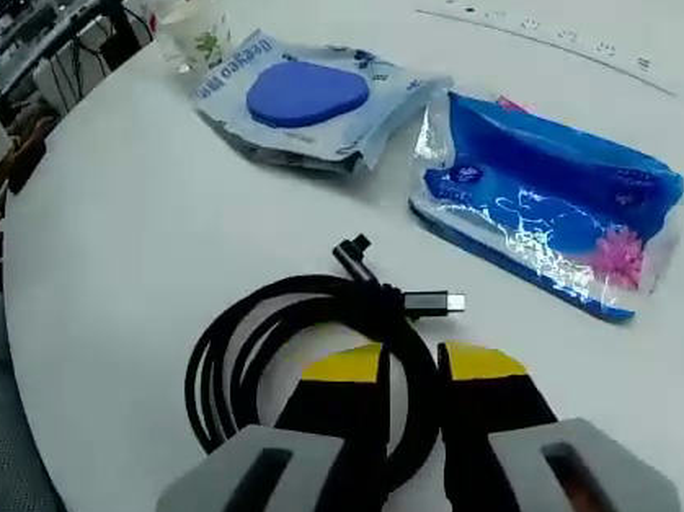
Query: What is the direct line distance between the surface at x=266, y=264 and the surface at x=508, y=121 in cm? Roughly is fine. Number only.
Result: 15
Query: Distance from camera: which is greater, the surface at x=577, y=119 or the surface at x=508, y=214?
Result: surface at x=577, y=119
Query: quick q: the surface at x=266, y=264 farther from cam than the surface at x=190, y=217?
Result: No.
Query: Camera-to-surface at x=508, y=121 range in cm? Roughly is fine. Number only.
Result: 15
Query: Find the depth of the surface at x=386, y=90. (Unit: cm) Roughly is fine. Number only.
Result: 22
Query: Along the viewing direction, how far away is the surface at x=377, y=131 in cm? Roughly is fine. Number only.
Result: 18
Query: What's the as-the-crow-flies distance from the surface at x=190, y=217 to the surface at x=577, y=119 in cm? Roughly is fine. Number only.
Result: 27
